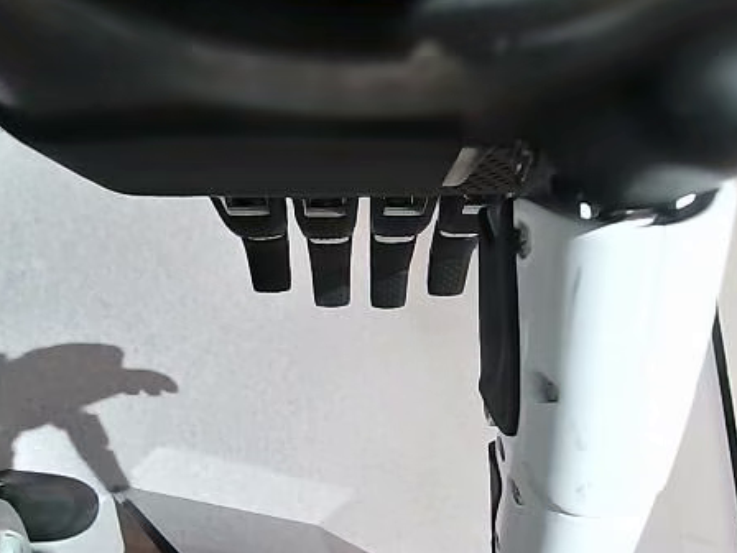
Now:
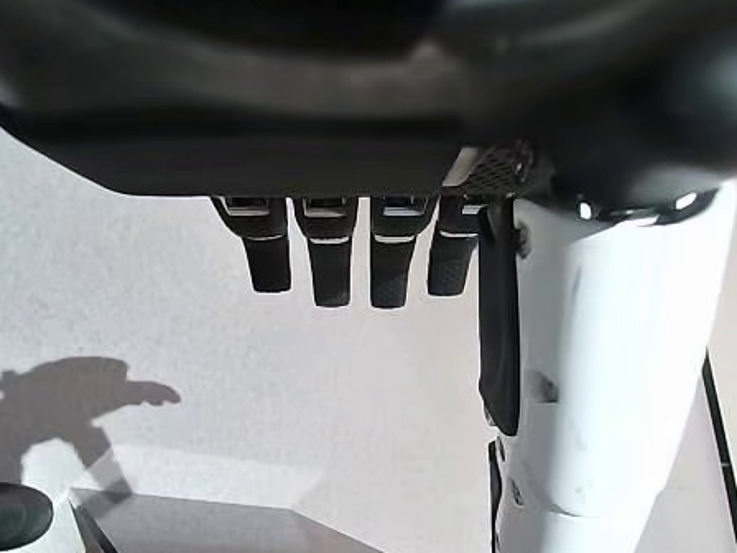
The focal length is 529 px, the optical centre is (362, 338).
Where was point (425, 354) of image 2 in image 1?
[457, 383]
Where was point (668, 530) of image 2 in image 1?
out of view
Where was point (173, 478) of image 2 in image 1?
[211, 484]
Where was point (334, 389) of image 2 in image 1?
[369, 410]
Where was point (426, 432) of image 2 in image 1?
[454, 461]
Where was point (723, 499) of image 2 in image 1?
out of view
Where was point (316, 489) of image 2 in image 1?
[344, 509]
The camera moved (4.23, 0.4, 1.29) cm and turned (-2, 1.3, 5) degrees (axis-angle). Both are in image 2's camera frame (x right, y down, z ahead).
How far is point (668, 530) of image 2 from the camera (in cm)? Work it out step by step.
Match in image 1: out of view, so can't triangulate
Depth by eye ≈ 130.2 cm
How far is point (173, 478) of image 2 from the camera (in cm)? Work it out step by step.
Match in image 1: (211, 484)
Lens distortion: small
Corrected for the turn = (211, 484) rotated by (2, -1.3, -5) degrees = (212, 478)
Parallax in x = 212 − 173 = 39 px
Pixels from centre = 212 − 362 = -150 px
Depth = (focal length × move right − pixels from centre × move ahead) ÷ parallax = (529 × 4.23 − (-150) × 1.29) ÷ 39 = (2237.67 − (-193.5)) ÷ 39 = 2431.17 ÷ 39 = 62.3 cm
